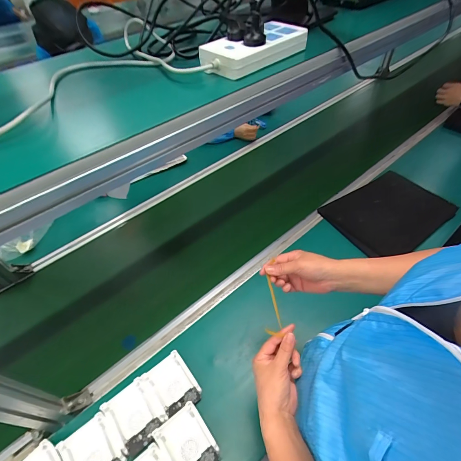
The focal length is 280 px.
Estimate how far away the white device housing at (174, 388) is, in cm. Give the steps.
Edge pixels: (163, 359), (195, 403)
Physical size ≈ 11.8 cm
Size in the image = sqrt((195 - 163)^2 + (403 - 359)^2) = 54 px
Depth = focal length * physical size / size in the image = 280 * 11.8 / 54 = 61.2 cm
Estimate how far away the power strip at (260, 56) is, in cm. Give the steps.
Edge pixels: (202, 65), (307, 28)
Physical size ≈ 19.0 cm
Size in the image = sqrt((307 - 202)^2 + (65 - 28)^2) = 111 px
Depth = focal length * physical size / size in the image = 280 * 19.0 / 111 = 47.9 cm
